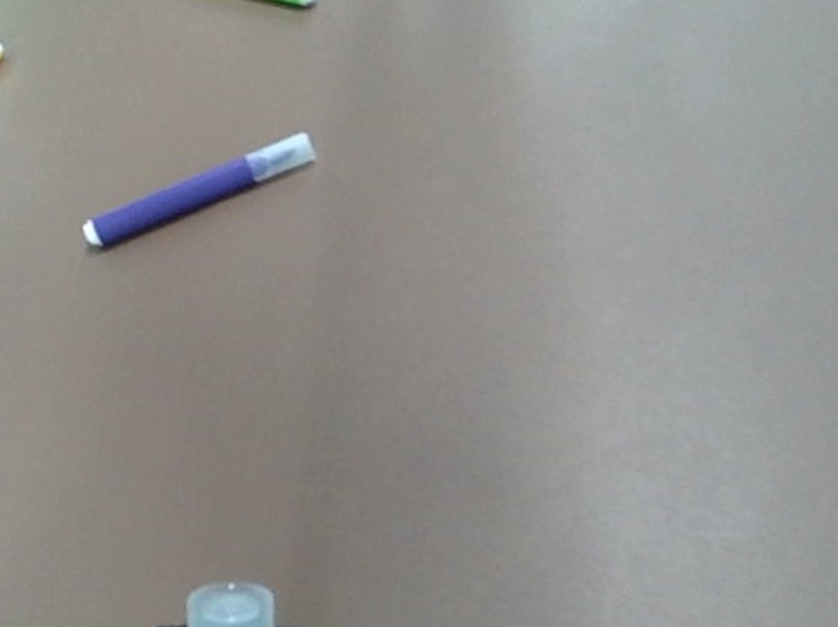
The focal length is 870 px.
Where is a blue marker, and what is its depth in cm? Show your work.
Pixel: (211, 186)
Endpoints: (86, 239), (311, 144)
Size in pixels = sqrt((311 - 86)^2 + (239 - 144)^2) = 244 px
True size: about 13.2 cm
Distance = focal length * true size / size in pixels = 870 * 13.2 / 244 = 47.1 cm
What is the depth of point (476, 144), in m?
0.448
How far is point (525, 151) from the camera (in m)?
0.436
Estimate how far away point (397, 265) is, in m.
0.414
